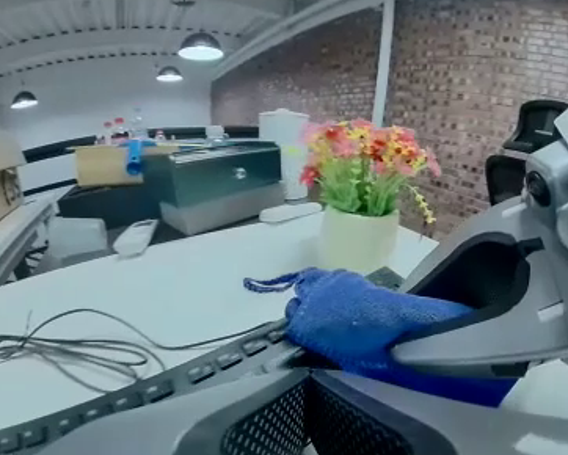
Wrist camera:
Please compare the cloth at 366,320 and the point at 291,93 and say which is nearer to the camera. The cloth at 366,320
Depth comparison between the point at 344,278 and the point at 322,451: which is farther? The point at 344,278
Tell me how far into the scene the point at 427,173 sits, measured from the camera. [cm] About 181.9 cm
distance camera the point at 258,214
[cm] About 49.2 cm
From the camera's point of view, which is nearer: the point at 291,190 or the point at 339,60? The point at 291,190
